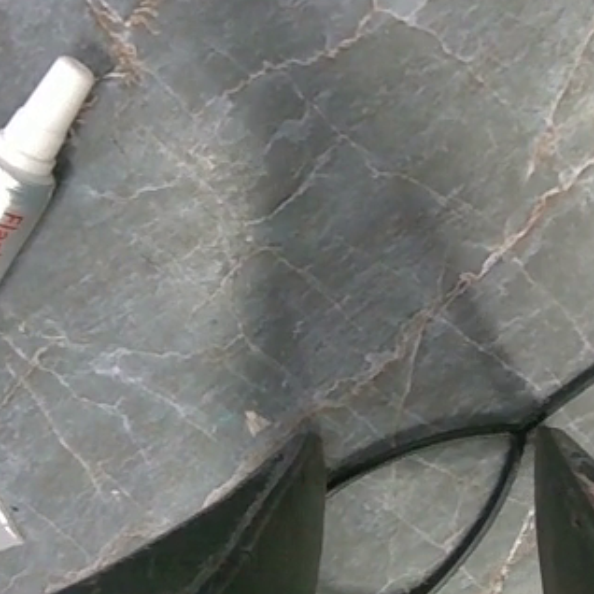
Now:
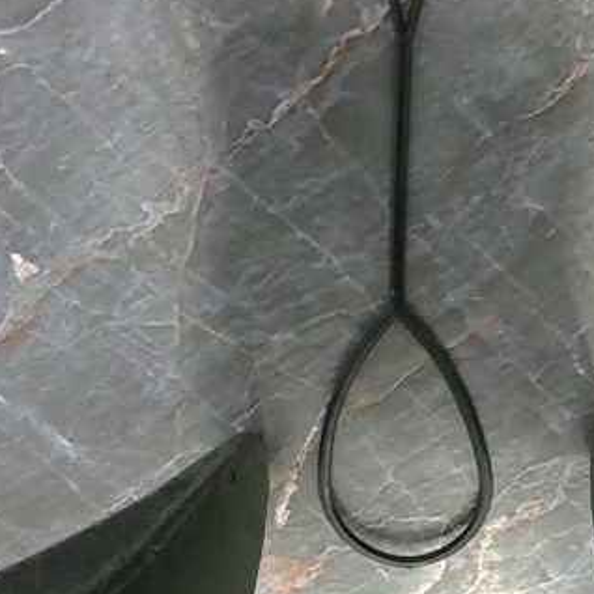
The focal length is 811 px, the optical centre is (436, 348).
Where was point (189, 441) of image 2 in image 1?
[401, 566]
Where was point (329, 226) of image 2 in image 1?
[532, 357]
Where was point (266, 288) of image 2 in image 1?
[474, 418]
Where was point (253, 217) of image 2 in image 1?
[464, 356]
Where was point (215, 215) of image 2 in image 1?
[431, 358]
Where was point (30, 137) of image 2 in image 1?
[270, 308]
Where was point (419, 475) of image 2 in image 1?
out of view
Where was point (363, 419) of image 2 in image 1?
hidden
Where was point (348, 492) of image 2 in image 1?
out of view
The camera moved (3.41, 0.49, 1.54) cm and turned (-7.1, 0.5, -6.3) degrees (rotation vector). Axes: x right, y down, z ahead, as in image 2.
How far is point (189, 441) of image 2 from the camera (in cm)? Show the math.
In image 1: (401, 566)
Lens distortion: small
Corrected for the turn = (401, 566) rotated by (7.1, -0.5, 6.3) degrees = (377, 456)
Shift in x = 377 − 189 = 188 px
Pixels from centre = 377 − 436 = -59 px
Depth = (focal length × move right − pixels from centre × move ahead) / shift = (811 × 3.41 − (-59) × 1.54) / 188 = (2765.51 − (-90.86)) / 188 = 2856.37 / 188 = 15.2 cm
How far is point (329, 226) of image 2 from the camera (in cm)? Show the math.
In image 1: (532, 357)
Lens distortion: small
Corrected for the turn = (532, 357) rotated by (7.1, -0.5, 6.3) degrees = (529, 267)
Shift in x = 529 − 329 = 200 px
Pixels from centre = 529 − 436 = 93 px
Depth = (focal length × move right − pixels from centre × move ahead) / shift = (811 × 3.41 − 93 × 1.54) / 200 = (2765.51 − 143.22) / 200 = 2622.29 / 200 = 13.1 cm
